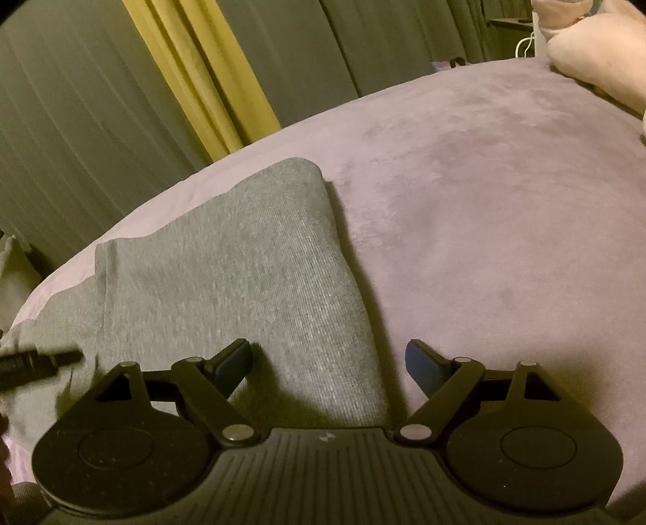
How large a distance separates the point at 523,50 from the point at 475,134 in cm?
92.7

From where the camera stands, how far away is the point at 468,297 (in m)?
0.153

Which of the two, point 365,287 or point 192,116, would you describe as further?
point 192,116

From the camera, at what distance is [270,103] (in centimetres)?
105.8

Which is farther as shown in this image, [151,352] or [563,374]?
[151,352]

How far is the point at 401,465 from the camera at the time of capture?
4.7 centimetres

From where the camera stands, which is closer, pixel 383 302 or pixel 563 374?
pixel 563 374

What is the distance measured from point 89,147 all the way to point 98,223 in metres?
0.409

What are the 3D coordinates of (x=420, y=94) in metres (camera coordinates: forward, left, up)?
(0.331, -0.122, 0.230)

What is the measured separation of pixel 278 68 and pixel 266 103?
15.5cm

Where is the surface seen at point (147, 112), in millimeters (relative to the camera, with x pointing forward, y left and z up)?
(931, 711, 635)

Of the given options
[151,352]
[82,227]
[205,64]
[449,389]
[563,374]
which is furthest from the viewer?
[82,227]

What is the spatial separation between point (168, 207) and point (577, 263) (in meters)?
0.460

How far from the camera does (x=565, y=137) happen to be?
19.3 centimetres

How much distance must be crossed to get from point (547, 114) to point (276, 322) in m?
0.327

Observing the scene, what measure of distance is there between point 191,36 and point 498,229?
46.64 inches

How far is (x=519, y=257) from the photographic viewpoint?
15.3 cm

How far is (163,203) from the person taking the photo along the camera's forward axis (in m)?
0.407

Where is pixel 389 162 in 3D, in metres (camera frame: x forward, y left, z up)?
(0.254, -0.056, 0.097)

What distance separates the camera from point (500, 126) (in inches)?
9.14

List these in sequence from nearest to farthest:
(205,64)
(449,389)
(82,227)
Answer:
(449,389), (205,64), (82,227)

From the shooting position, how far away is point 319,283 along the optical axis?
15.8 cm

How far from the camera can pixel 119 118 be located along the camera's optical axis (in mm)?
900
